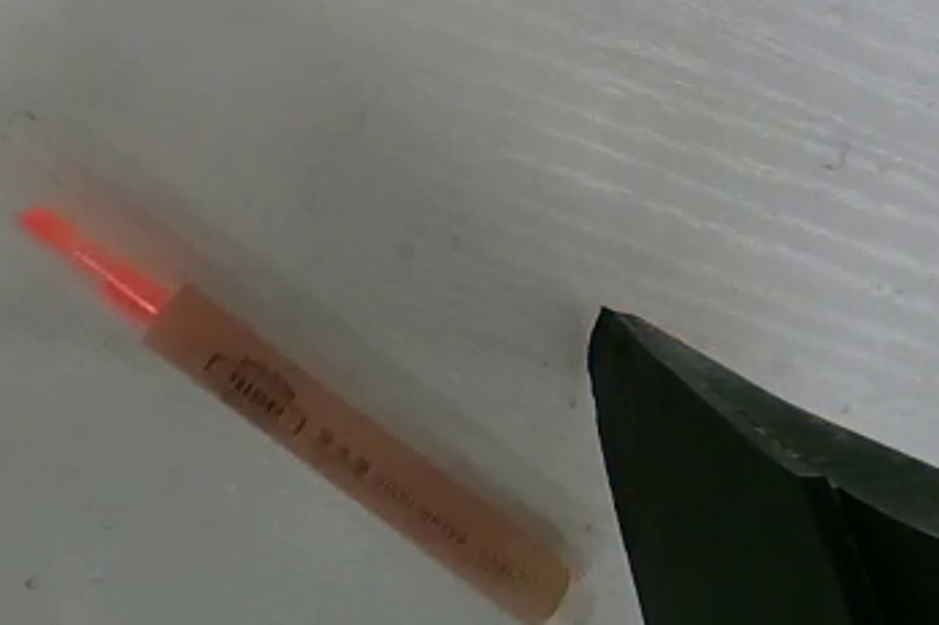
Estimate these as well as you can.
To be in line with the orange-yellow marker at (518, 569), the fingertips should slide 4 cm to the right.
